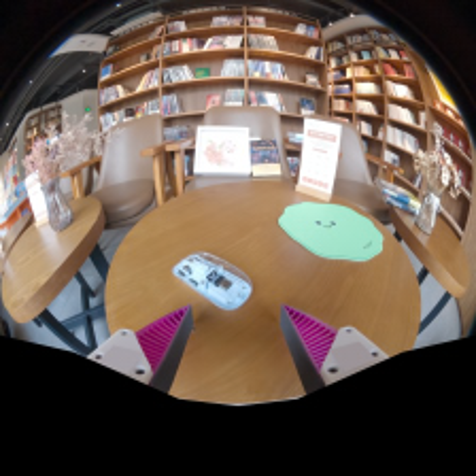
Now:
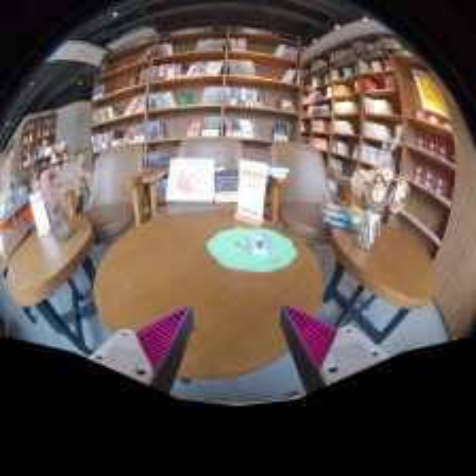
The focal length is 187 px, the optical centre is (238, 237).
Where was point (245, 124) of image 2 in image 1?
[270, 97]
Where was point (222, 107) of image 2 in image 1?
[245, 79]
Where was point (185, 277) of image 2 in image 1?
[268, 275]
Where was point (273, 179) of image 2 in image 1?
hidden
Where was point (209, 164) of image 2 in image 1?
[243, 133]
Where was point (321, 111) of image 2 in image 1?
[342, 90]
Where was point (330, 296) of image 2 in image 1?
hidden
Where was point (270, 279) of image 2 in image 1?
[374, 270]
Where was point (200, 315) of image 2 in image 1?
hidden
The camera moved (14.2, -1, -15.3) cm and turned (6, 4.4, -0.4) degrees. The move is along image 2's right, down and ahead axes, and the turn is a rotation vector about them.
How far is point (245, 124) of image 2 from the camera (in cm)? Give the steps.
Same point in image 1: (270, 97)
Lens distortion: too large to triangulate
Depth by eye ≈ 178.2 cm
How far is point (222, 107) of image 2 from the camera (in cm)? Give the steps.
Same point in image 1: (245, 79)
Lens distortion: too large to triangulate
Depth by eye ≈ 162.6 cm
